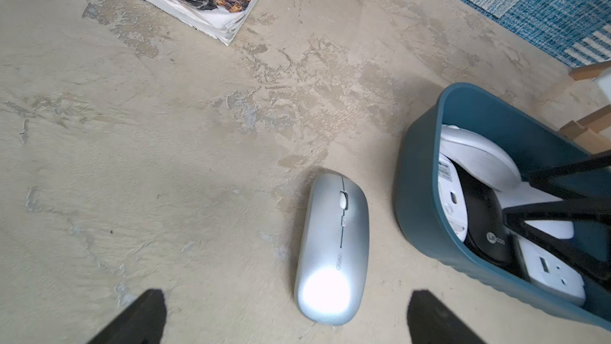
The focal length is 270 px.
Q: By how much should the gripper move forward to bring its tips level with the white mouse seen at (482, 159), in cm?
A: Around 16.7 centimetres forward.
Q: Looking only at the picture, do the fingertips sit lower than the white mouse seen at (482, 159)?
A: Yes.
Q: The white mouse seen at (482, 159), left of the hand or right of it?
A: Pretty sure it's right.
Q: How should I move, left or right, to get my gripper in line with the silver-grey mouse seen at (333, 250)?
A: For the silver-grey mouse seen at (333, 250), it's right.
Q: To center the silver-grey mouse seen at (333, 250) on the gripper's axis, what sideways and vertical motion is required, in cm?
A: Go 3.2 centimetres right and 6.8 centimetres down.
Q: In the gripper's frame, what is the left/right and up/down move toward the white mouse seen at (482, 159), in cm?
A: Move the gripper 18.5 centimetres right and 3.9 centimetres down.
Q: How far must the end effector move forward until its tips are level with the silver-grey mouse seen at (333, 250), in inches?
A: About 3.4 inches, forward only.
